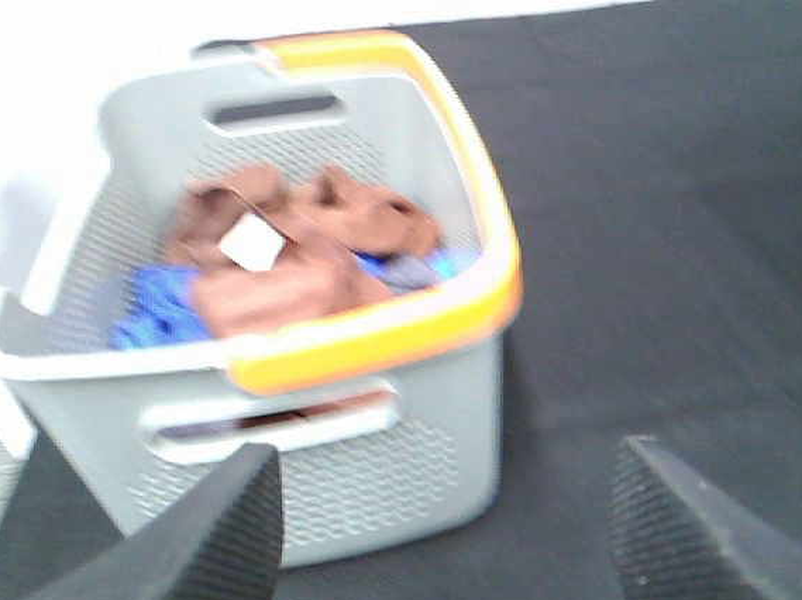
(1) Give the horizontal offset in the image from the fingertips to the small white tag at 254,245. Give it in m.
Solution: Left: 0.125 m
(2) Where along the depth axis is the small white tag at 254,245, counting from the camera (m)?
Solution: 0.479 m
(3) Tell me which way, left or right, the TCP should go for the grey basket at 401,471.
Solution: Left
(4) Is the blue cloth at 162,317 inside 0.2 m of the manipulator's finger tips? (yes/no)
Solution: No
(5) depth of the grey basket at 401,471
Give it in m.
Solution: 0.387 m
